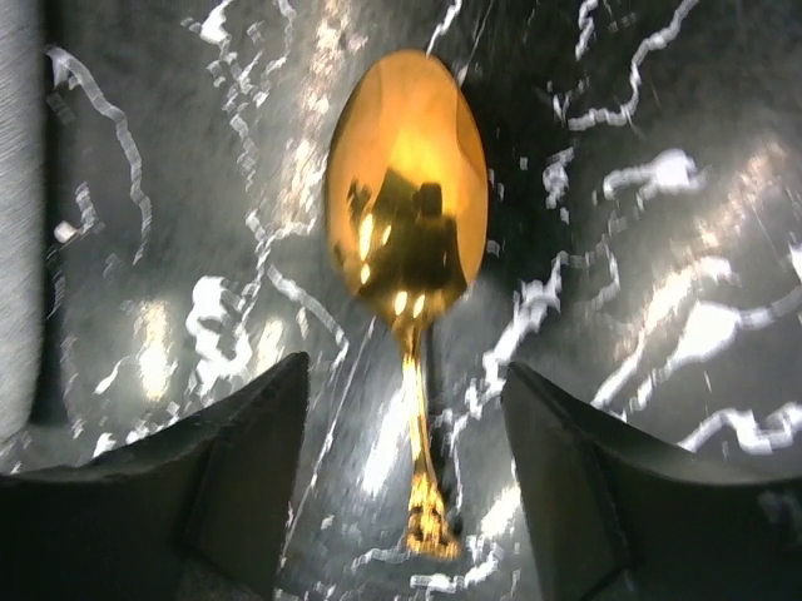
(1) What is the remaining forward travel for the fingers to reach the gold spoon (centimeters)? Reply in plain English.
Solution: The forward offset of the gold spoon from the gripper's fingertips along the gripper's pointing direction is 2.1 cm.
